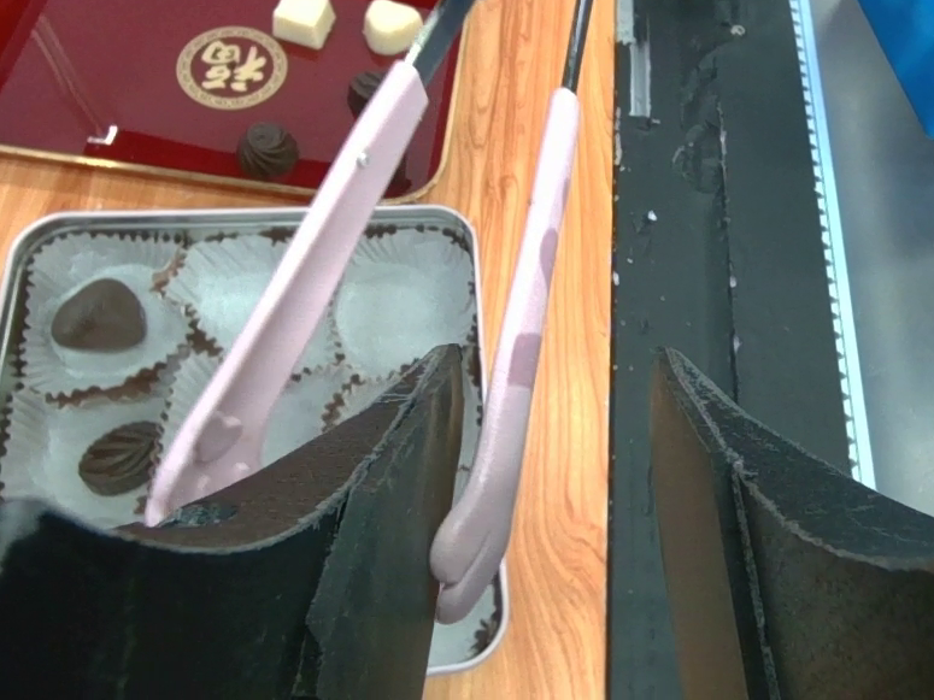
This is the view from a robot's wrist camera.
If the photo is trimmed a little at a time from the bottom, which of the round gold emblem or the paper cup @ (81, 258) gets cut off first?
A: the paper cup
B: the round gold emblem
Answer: A
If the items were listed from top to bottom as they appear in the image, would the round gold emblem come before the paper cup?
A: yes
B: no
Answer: A
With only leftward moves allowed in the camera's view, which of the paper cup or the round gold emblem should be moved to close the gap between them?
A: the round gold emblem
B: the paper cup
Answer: A
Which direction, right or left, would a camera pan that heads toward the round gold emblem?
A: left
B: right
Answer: A
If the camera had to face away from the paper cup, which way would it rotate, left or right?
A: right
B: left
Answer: A
